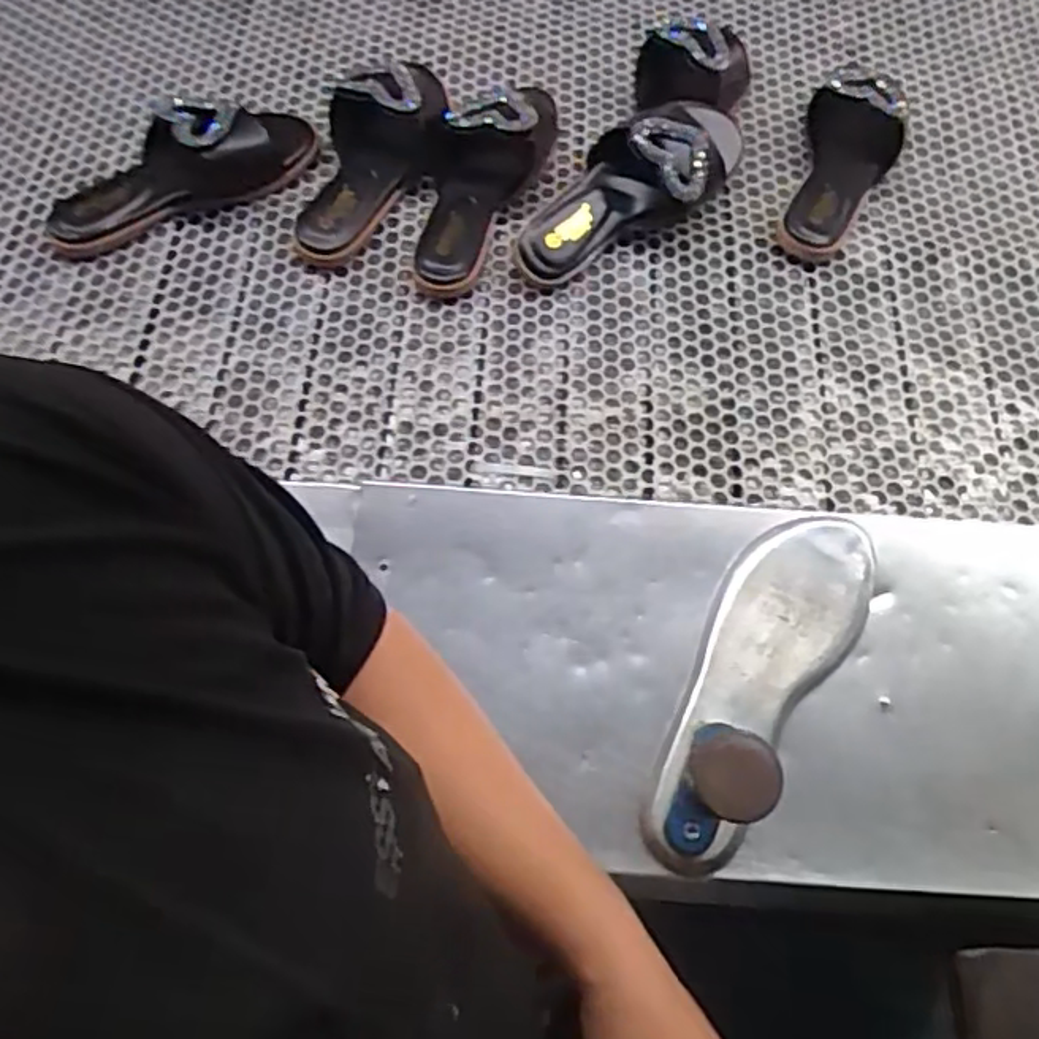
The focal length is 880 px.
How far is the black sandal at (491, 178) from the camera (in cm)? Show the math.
Opposite edges: (537, 87), (423, 293)
Real size ≈ 20.1 cm
Size in pixels = sqrt((537 - 423)^2 + (293 - 87)^2) = 235 px
Depth = focal length * real size / size in pixels = 880 * 20.1 / 235 = 75.3 cm
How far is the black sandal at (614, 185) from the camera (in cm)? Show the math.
Opposite edges: (514, 260), (738, 126)
Real size ≈ 21.9 cm
Size in pixels = sqrt((738 - 514)^2 + (260 - 126)^2) = 261 px
Depth = focal length * real size / size in pixels = 880 * 21.9 / 261 = 73.8 cm
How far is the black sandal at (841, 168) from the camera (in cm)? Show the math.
Opposite edges: (863, 67), (814, 265)
Real size ≈ 18.1 cm
Size in pixels = sqrt((863 - 814)^2 + (265 - 67)^2) = 204 px
Depth = focal length * real size / size in pixels = 880 * 18.1 / 204 = 78.1 cm
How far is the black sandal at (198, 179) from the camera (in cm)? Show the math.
Opposite edges: (45, 227), (316, 132)
Real size ≈ 24.0 cm
Size in pixels = sqrt((316 - 45)^2 + (227 - 132)^2) = 287 px
Depth = focal length * real size / size in pixels = 880 * 24.0 / 287 = 73.6 cm
